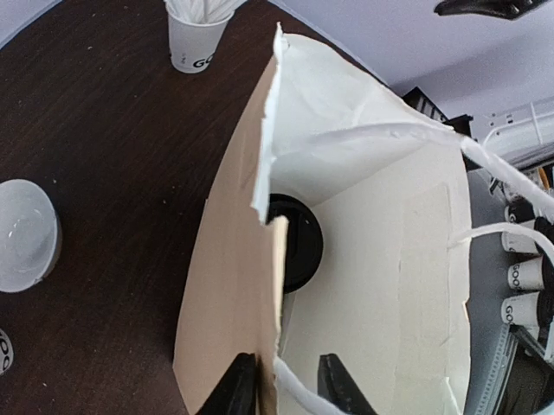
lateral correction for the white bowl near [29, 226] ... Left.
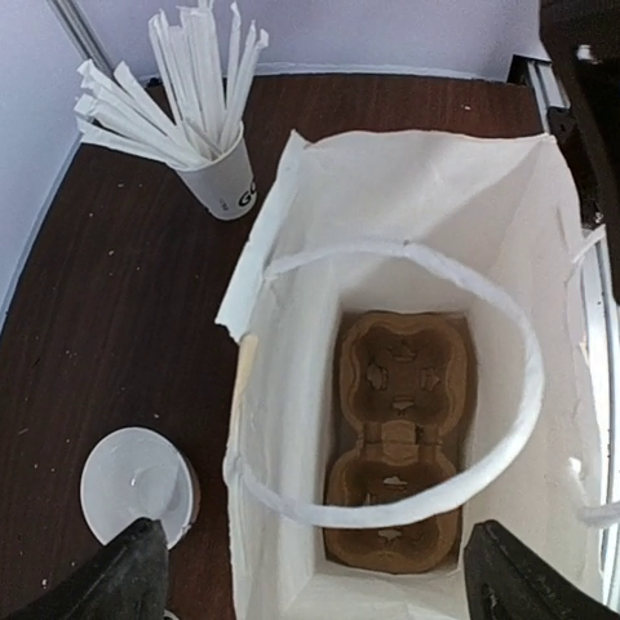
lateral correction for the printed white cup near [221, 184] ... Left.
